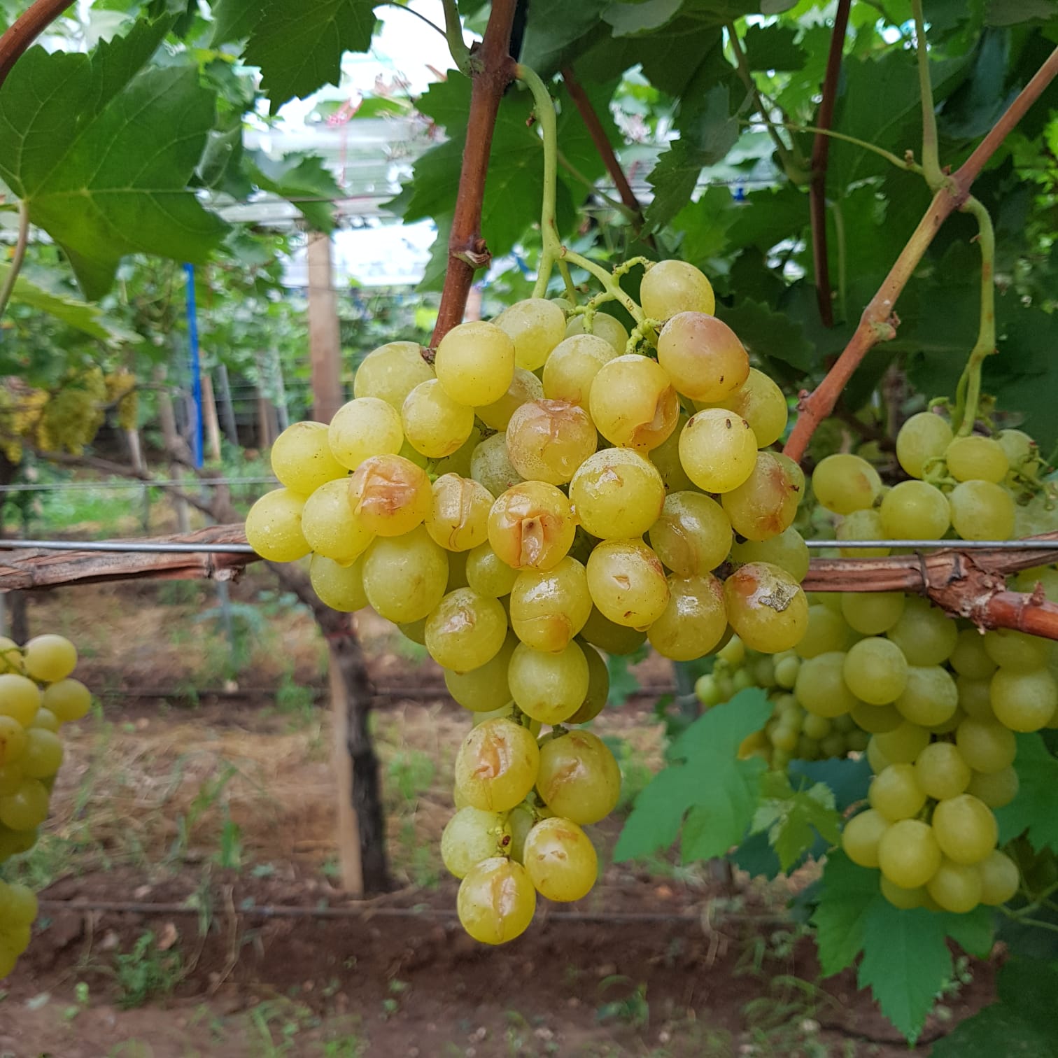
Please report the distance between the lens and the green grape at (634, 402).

32.5 centimeters

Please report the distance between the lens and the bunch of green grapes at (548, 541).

32.5 centimeters

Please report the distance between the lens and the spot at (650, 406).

32.5 centimeters

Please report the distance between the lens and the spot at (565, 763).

35.0 centimeters

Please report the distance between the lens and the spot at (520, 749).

34.6 centimeters

